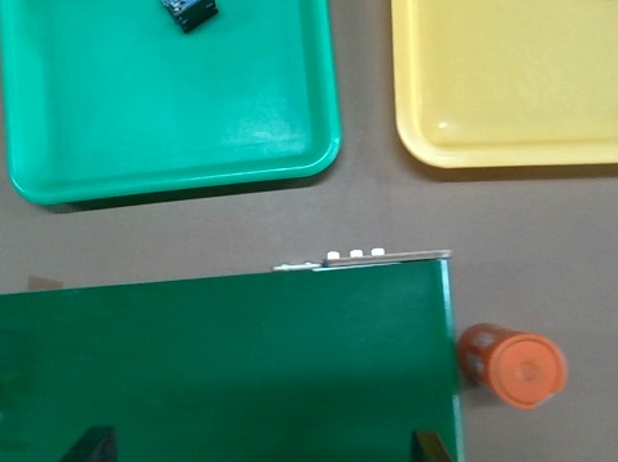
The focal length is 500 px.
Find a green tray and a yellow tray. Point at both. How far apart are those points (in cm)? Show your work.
Green tray: pixel (123, 104), depth ≈ 39.8 cm
Yellow tray: pixel (529, 64), depth ≈ 38.1 cm
Difference across the image ≈ 31.7 cm
Depth difference = 39.8 − 38.1 = 1.7 cm
Total distance = √(difference across the image² + depth difference²) = √(31.7² + 1.7²) = 31.7 cm
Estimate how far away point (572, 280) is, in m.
0.375
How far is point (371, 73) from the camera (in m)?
0.388
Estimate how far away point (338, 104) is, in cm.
36.9
